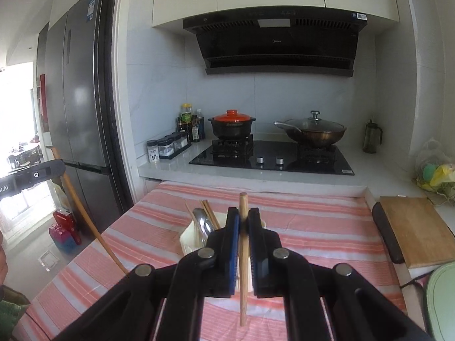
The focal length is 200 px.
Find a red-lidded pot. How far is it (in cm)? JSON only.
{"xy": [232, 125], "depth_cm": 99.6}
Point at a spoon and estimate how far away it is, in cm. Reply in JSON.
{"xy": [200, 223], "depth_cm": 44.8}
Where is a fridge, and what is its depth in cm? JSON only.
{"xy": [77, 101], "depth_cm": 84.7}
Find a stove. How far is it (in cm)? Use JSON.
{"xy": [272, 158], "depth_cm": 98.2}
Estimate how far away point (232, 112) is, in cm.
104.0
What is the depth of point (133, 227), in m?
0.58
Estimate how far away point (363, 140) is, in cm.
109.6
